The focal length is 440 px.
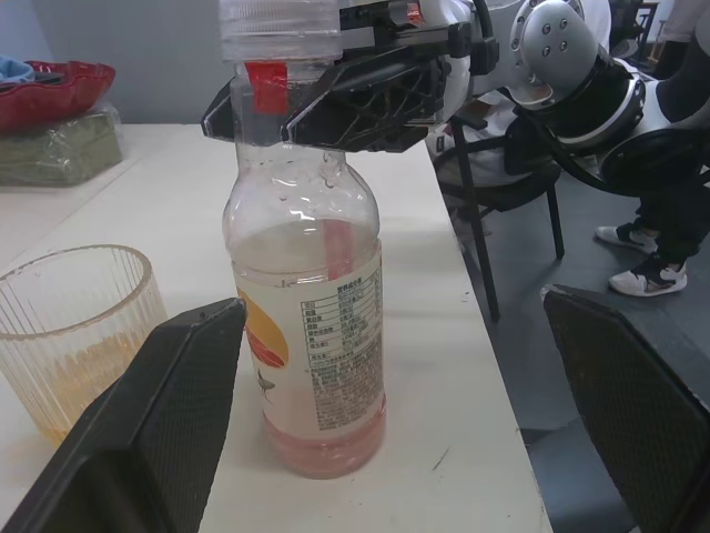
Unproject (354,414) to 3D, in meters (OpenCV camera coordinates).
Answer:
(0.000, 0.066, 0.195)

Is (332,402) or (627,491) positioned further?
(332,402)

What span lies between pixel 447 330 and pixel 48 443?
237 mm

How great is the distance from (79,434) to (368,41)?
0.174 meters

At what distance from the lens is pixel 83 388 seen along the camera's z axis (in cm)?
18.2

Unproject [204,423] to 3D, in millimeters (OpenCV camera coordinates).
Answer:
(-25, 26, 73)

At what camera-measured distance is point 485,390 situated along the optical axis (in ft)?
0.809

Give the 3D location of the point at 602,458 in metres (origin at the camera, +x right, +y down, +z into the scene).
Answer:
(0.046, 0.035, 0.079)

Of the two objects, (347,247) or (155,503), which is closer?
(155,503)

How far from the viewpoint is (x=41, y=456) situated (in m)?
0.220

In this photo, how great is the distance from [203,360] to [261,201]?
0.088 m

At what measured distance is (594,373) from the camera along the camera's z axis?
0.264 feet

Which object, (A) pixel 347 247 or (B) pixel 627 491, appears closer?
(B) pixel 627 491

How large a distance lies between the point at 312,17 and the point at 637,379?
0.403 ft

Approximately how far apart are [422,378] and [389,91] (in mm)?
168

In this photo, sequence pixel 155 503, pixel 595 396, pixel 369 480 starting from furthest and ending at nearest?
1. pixel 369 480
2. pixel 595 396
3. pixel 155 503

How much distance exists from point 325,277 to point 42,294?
0.145 metres

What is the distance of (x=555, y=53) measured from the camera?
9.62 inches

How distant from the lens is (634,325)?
7.1cm

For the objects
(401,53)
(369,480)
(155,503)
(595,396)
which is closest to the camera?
(155,503)

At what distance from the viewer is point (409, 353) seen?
0.900 ft

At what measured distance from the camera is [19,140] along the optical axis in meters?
0.479

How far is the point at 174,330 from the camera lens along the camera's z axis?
7.4 centimetres
